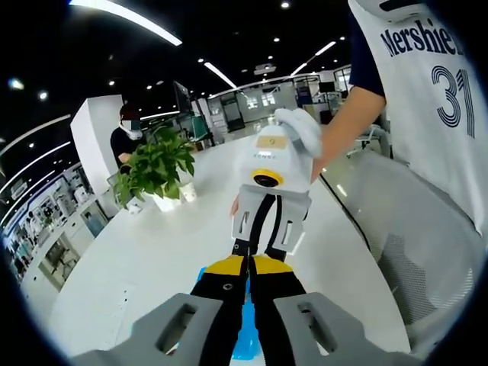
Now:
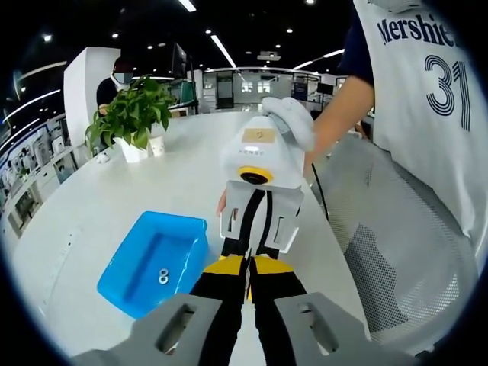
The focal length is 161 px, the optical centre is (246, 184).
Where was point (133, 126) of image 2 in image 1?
[161, 179]
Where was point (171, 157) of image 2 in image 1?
[205, 200]
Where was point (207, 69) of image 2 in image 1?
[210, 96]
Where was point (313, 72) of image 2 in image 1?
[310, 72]
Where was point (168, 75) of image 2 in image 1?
[173, 109]
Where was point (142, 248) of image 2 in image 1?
hidden
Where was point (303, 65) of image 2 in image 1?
[299, 68]
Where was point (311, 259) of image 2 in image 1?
[352, 276]
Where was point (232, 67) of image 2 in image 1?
[233, 88]
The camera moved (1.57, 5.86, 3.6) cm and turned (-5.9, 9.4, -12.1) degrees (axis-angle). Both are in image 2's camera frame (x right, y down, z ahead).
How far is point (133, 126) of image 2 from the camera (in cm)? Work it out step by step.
Same point in image 1: (161, 179)
Lens distortion: too large to triangulate
Estimated depth ≈ 44.5 cm
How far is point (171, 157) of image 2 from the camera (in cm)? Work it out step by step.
Same point in image 1: (205, 200)
Lens distortion: too large to triangulate
Estimated depth ≈ 56.4 cm
